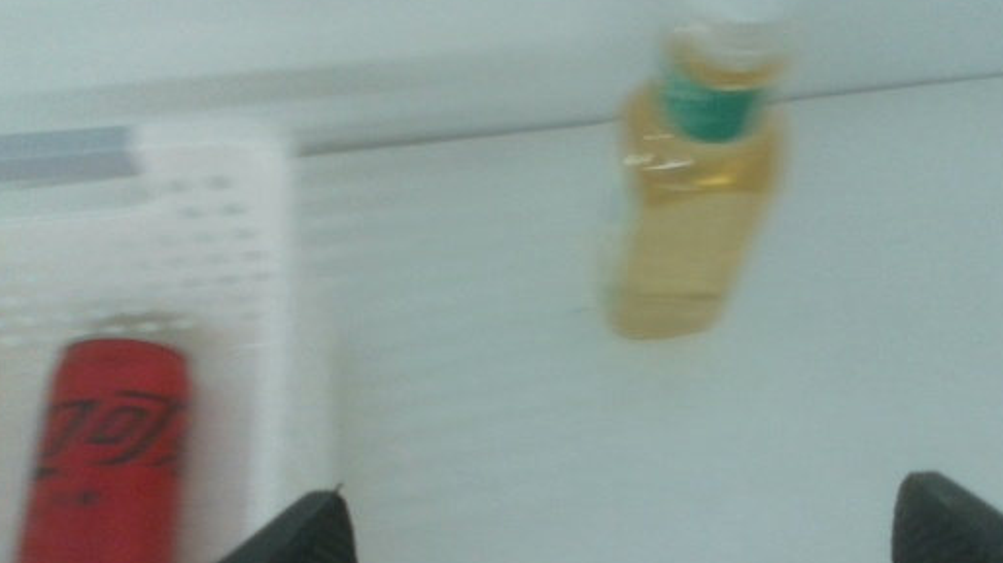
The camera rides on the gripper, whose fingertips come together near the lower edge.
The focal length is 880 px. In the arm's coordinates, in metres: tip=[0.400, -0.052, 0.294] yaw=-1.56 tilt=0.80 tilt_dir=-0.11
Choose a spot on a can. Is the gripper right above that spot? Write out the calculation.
Can: pixel (107, 486)
Going straight down, the gripper lands: below the image
Gap right in the image ≈ -0.163 m
Gap up in the image ≈ 0.064 m
Image right, in the arm's axes = (cos(yaw), sin(yaw)) = (cos(-1.56), sin(-1.56)) = (0.011, -1.000)
Image up, in the arm's axes = (-sin(yaw), cos(yaw)) = (1.000, 0.011)
Move = gap right * image right + gap up * image up = -0.163 * (0.011, -1.000) + 0.064 * (1.000, 0.011) = (0.062, 0.164) m
Goal = tip + move = (0.400, -0.052) + (0.062, 0.164) = (0.462, 0.112) m
Length of the move = sqrt(0.062^2 + 0.164^2) = 0.175 m
Lined up (within 0.02 m)? 0.175 >= 0.02, so no
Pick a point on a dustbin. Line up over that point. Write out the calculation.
Dustbin: pixel (267, 224)
Going straight down, the gripper lands: below the image
Gap right in the image ≈ -0.109 m
Gap up in the image ≈ 0.157 m
Image right, in the arm's axes = (cos(yaw), sin(yaw)) = (cos(-1.56), sin(-1.56)) = (0.011, -1.000)
Image up, in the arm's axes = (-sin(yaw), cos(yaw)) = (1.000, 0.011)
Move = gap right * image right + gap up * image up = -0.109 * (0.011, -1.000) + 0.157 * (1.000, 0.011) = (0.156, 0.111) m
Goal = tip + move = (0.400, -0.052) + (0.156, 0.111) = (0.556, 0.059) m
Length of the move = sqrt(0.156^2 + 0.111^2) = 0.191 m
Lined up to begin with (within 0.02 m)? 0.191 >= 0.02, so no
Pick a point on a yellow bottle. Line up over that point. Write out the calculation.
Yellow bottle: pixel (685, 224)
Going straight down, the gripper lands: below the image
Gap right in the image ≈ 0.051 m
Gap up in the image ≈ 0.152 m
Image right, in the arm's axes = (cos(yaw), sin(yaw)) = (cos(-1.56), sin(-1.56)) = (0.011, -1.000)
Image up, in the arm's axes = (-sin(yaw), cos(yaw)) = (1.000, 0.011)
Move = gap right * image right + gap up * image up = 0.051 * (0.011, -1.000) + 0.152 * (1.000, 0.011) = (0.153, -0.049) m
Goal = tip + move = (0.400, -0.052) + (0.153, -0.049) = (0.553, -0.101) m
Length of the move = sqrt(0.153^2 + (-0.049)^2) = 0.161 m
Lined up to begin with (within 0.02 m)? 0.161 >= 0.02, so no
